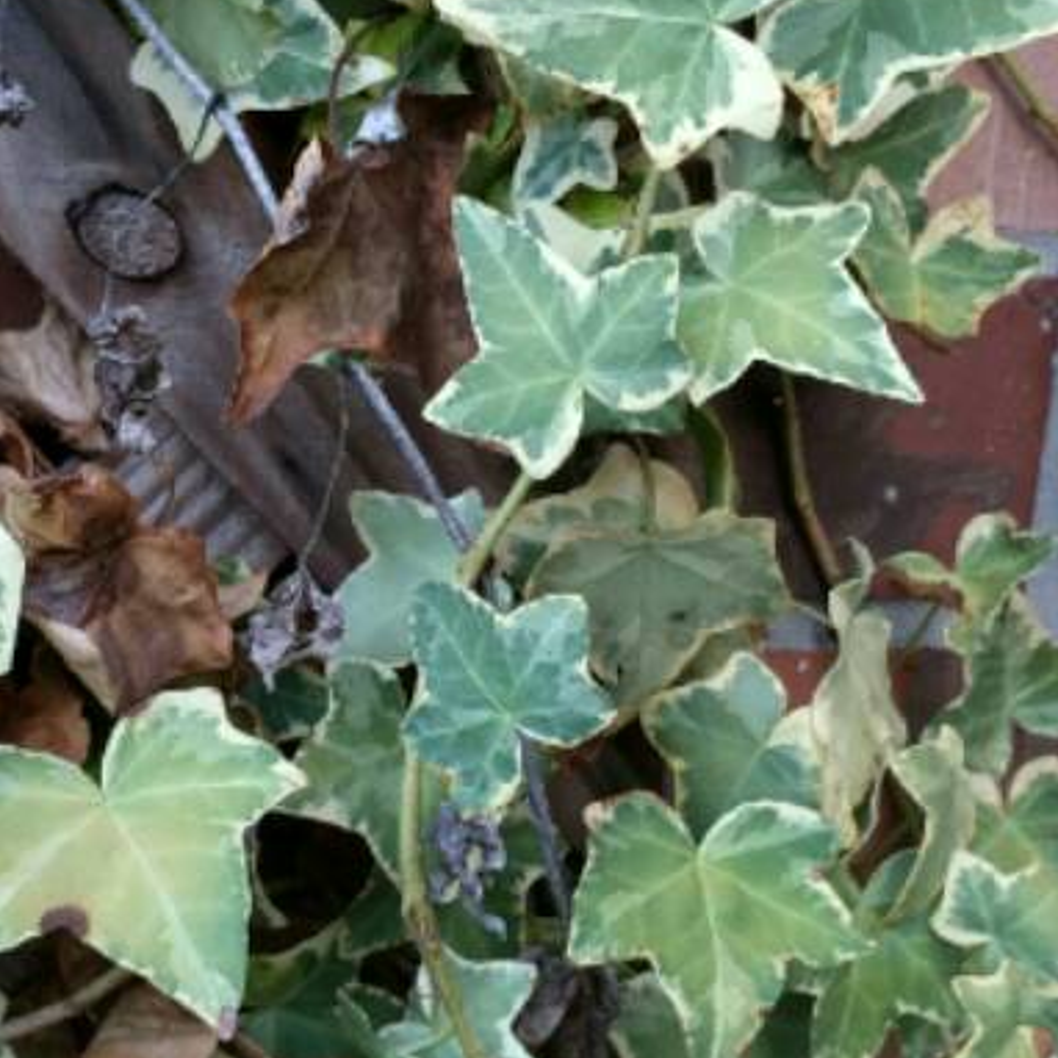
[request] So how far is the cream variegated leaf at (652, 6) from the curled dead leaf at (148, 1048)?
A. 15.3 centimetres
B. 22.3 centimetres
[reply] B. 22.3 centimetres
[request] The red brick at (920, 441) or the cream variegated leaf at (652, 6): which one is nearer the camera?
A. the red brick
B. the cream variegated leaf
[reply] B. the cream variegated leaf
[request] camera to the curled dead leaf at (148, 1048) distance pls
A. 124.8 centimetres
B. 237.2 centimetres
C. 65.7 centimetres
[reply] C. 65.7 centimetres
